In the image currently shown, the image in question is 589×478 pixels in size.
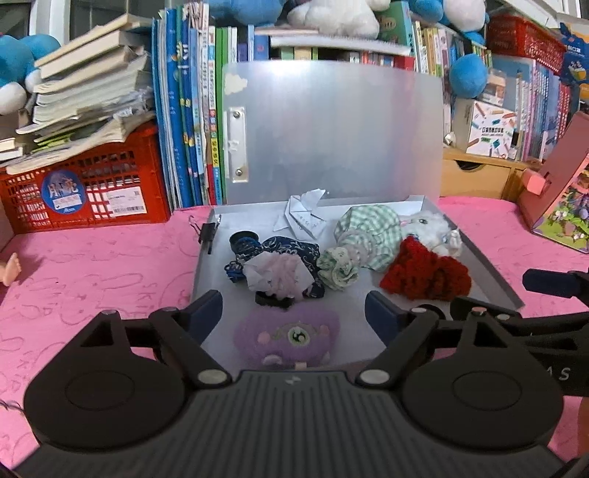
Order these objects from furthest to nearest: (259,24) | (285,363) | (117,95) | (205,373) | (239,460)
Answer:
(259,24) → (117,95) → (285,363) → (205,373) → (239,460)

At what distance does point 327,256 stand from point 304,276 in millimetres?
26

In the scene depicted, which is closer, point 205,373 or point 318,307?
point 205,373

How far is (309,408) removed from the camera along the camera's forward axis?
0.050 meters

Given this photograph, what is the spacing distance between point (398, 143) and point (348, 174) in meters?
0.087

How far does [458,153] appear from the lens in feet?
1.295

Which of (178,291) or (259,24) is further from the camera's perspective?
(259,24)

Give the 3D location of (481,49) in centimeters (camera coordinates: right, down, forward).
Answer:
(35.4, -34.5, 34.1)

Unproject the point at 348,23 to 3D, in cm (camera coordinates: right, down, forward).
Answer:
(7.9, -30.4, 31.1)

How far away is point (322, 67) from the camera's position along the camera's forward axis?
0.316 meters

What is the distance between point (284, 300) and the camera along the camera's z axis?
0.230 metres

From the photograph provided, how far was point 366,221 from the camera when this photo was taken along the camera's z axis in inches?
10.42

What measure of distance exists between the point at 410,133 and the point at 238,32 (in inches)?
10.93

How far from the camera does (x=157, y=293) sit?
25.2cm

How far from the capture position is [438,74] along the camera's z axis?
1.231 feet

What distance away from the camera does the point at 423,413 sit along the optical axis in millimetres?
44

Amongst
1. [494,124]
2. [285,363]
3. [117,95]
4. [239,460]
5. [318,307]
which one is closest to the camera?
[239,460]

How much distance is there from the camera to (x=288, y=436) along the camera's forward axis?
0.137 feet

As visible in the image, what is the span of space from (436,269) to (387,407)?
0.213 meters

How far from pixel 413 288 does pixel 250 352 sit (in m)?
0.155

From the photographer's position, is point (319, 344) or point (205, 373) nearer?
point (205, 373)

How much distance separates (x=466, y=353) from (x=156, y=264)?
308mm

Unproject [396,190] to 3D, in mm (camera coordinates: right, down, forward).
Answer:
(149, -60, 379)
